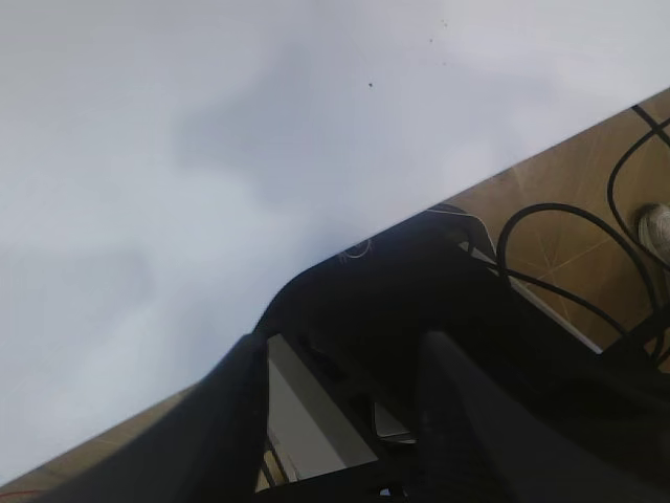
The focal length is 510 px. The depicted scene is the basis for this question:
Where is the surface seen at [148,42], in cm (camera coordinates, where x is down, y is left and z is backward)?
(-8.6, 8.4, -23.4)

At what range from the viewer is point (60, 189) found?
227mm

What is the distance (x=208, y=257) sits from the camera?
0.244m

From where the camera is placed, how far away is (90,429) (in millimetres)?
233

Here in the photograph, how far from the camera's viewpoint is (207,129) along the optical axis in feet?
0.794

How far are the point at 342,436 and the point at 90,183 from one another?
1.484 feet

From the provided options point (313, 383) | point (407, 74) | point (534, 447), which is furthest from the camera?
point (313, 383)

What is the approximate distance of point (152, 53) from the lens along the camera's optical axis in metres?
0.234

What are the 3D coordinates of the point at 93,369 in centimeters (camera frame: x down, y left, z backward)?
(6.0, 10.8, -23.3)

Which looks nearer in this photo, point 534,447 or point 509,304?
point 534,447

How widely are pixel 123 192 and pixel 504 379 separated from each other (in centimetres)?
39.2

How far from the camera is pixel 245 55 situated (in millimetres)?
245

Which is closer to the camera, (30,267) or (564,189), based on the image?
(30,267)

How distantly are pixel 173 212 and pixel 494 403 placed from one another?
0.188 meters

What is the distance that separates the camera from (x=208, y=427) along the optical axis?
80 mm

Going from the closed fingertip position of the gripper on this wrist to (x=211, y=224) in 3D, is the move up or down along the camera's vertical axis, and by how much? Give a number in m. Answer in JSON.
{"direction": "up", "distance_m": 0.036}

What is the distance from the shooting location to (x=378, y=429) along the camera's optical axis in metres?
0.590

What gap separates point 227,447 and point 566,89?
0.280 meters

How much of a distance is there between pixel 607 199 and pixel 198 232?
1.196 m

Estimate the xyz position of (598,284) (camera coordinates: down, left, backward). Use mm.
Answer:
(119, -622, -1228)

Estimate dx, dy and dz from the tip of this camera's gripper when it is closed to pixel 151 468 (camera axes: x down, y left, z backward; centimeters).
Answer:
(-0.1, 2.7, 5.2)

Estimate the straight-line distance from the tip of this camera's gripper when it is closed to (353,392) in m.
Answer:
0.527

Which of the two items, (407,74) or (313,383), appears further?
(313,383)

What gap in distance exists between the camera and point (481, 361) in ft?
1.721

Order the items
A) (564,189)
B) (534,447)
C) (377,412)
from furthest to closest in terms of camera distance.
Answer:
(564,189)
(377,412)
(534,447)

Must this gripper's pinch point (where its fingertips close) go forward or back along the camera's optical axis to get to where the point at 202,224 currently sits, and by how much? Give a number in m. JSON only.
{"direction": "forward", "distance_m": 0.122}

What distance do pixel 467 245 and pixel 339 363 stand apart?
13.35 inches
